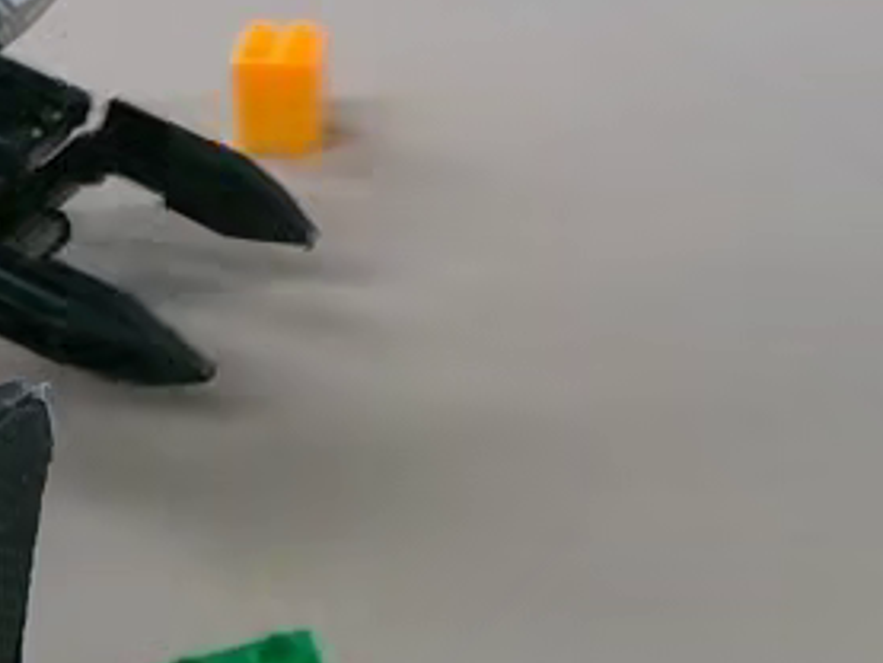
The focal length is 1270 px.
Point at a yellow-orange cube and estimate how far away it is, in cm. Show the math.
Pixel: (278, 68)
Edges: (280, 27), (280, 154)
Size in pixels = 154 - 27 = 127 px
Physical size: about 4.7 cm
Distance from the camera = focal length * physical size / size in pixels = 1270 * 4.7 / 127 = 47.0 cm
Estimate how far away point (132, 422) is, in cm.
33.2
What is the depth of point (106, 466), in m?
0.318
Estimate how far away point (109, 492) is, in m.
0.309
